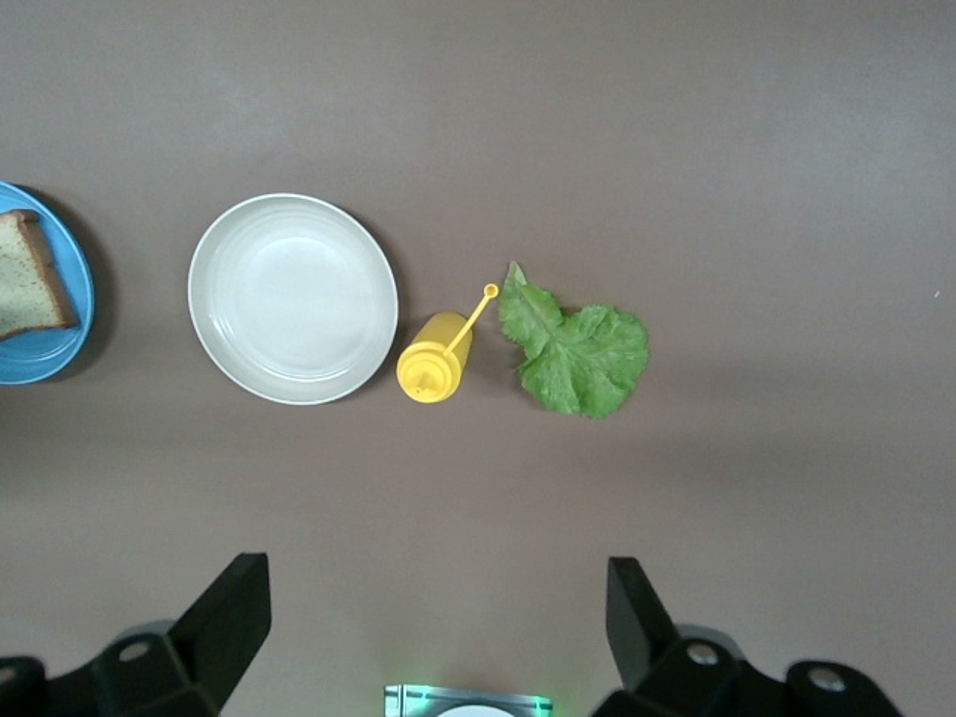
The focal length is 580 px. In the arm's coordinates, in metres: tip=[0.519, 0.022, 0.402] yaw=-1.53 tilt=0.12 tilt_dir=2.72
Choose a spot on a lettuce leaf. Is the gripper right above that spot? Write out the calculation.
Lettuce leaf: pixel (586, 357)
Spot straight below the gripper: (488, 329)
Error right in the picture: about 0.092 m
Error up in the picture: about -0.025 m
Picture right, in the arm's axes = (cos(yaw), sin(yaw)) = (cos(-1.53), sin(-1.53)) = (0.041, -0.999)
Picture up, in the arm's axes = (-sin(yaw), cos(yaw)) = (0.999, 0.041)
Move = error right * picture right + error up * picture up = 0.092 * (0.041, -0.999) + (-0.025) * (0.999, 0.041) = (-0.021, -0.093) m
Target = tip + move = (0.519, 0.022) + (-0.021, -0.093) = (0.498, -0.071) m
Distance to move = sqrt((-0.021)^2 + (-0.093)^2) = 0.095 m
Lined up (within 0.02 m)? 0.095 >= 0.02, so no
